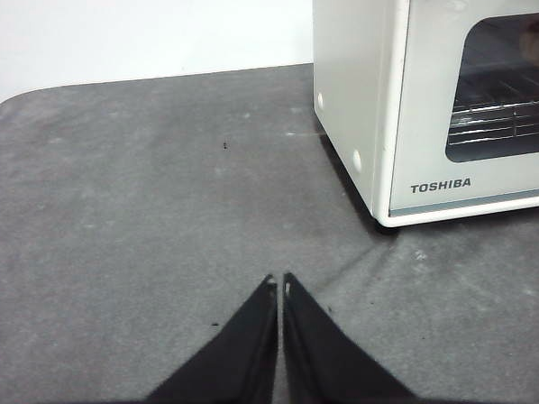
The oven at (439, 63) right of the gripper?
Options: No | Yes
Yes
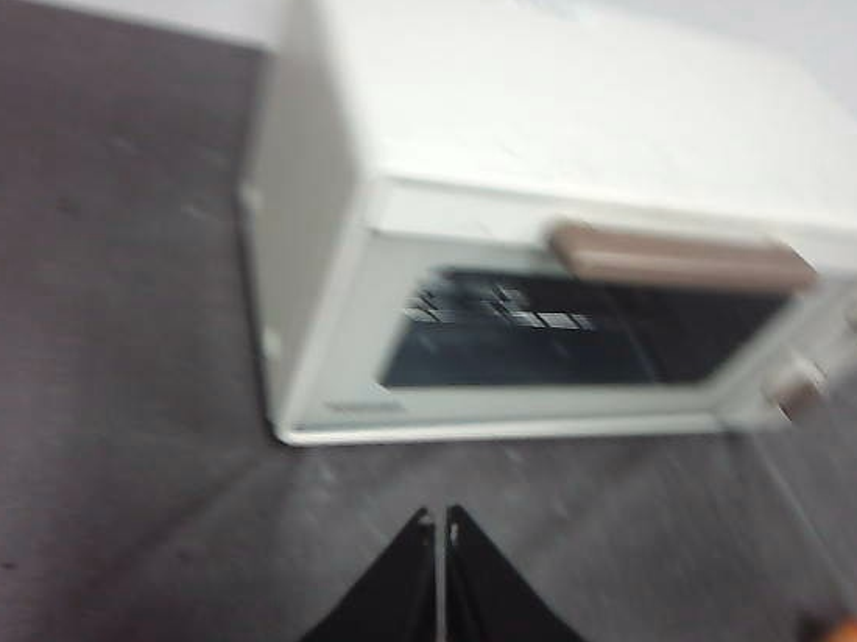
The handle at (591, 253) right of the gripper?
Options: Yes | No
Yes
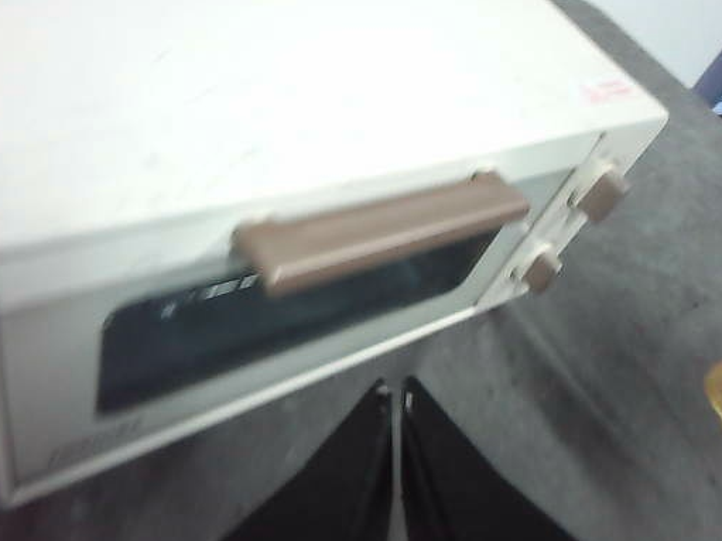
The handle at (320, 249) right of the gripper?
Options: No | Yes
No
